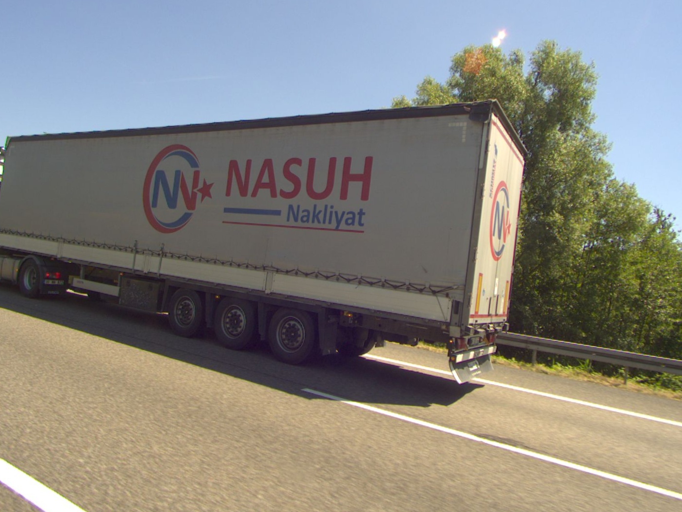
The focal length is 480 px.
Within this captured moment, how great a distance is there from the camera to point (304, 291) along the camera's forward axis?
311 inches

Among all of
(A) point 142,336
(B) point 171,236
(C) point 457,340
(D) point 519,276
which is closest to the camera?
(D) point 519,276

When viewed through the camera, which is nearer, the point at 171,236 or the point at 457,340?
the point at 457,340

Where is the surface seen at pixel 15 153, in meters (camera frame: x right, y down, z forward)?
(-9.00, -2.70, 13.29)

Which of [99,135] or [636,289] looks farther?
[636,289]

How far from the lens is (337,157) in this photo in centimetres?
783

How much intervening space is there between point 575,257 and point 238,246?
21.5m

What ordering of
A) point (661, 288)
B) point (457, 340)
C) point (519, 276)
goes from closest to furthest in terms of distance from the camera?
point (519, 276)
point (457, 340)
point (661, 288)

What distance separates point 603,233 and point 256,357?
24.9 metres

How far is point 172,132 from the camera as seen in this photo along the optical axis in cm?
996

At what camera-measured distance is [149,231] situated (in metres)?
10.0

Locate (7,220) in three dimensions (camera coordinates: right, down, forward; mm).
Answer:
(-9204, -926, 13176)

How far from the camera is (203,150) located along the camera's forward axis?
31.1ft

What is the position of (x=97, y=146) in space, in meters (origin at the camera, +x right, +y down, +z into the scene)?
(-5.70, -2.45, 11.30)

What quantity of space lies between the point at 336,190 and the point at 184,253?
139 inches

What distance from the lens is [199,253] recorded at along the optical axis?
362 inches

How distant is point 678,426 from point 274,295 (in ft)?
21.6

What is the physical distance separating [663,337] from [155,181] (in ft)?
83.3

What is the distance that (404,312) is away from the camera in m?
6.92

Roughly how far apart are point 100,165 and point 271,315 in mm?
6037

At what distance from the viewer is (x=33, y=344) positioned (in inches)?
272

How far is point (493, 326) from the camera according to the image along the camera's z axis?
247 inches

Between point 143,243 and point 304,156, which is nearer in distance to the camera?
point 304,156
